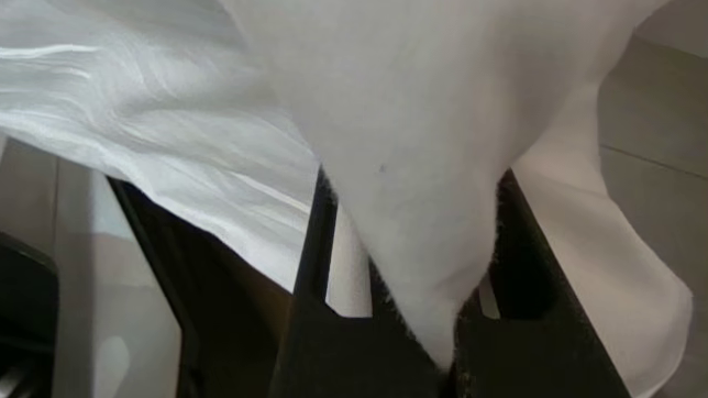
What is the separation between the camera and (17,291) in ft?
1.704

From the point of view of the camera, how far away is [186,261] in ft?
1.759

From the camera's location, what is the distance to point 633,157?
617 millimetres

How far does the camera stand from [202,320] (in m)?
0.525

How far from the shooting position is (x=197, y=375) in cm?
51.0

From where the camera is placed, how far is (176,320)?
1.653 feet

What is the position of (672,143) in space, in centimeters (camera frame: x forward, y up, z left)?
(60.8, 4.8, -27.3)

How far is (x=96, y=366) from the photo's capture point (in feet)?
1.684

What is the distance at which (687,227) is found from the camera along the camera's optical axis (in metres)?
0.608

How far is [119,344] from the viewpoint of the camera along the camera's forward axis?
0.509m
